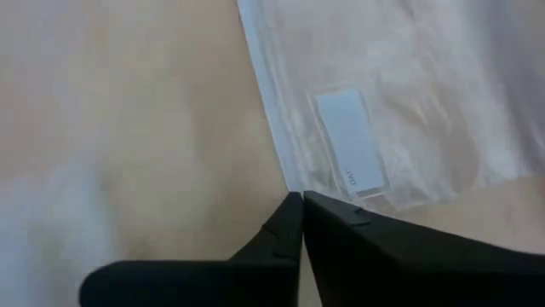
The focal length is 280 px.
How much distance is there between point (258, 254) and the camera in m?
0.061

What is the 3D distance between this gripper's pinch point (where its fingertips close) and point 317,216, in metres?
0.027

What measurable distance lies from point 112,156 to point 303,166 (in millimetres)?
74

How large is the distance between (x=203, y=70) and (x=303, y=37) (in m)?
0.048

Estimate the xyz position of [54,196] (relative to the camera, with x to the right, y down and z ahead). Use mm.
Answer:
(-78, 15, 97)

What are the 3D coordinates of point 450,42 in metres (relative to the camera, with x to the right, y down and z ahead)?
(0.089, -0.057, 0.138)

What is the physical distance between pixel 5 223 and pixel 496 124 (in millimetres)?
209

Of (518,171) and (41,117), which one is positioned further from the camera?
(518,171)

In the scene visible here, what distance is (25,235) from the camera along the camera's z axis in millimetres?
94

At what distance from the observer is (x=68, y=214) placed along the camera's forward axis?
0.319 feet

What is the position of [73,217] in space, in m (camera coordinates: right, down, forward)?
(-0.071, 0.022, 0.097)

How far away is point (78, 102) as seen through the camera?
0.105 m

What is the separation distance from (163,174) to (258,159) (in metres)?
0.037

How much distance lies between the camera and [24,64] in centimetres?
10.4

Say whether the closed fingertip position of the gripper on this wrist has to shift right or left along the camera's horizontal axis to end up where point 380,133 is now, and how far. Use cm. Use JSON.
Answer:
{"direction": "right", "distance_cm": 3.7}

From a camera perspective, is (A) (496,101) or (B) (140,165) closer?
(B) (140,165)

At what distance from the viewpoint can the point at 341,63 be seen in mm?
126

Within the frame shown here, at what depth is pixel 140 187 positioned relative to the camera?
4.05 inches

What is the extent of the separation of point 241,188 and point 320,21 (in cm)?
8.6

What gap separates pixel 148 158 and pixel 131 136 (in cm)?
1.1

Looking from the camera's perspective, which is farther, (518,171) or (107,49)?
(518,171)

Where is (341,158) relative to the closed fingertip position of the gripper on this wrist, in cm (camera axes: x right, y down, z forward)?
(1.9, -1.7, 1.0)

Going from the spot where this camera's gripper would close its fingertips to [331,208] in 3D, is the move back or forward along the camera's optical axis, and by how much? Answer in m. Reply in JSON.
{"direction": "back", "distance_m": 0.025}

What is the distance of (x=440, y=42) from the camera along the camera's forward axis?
0.137 meters

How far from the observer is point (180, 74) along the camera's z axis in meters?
0.114
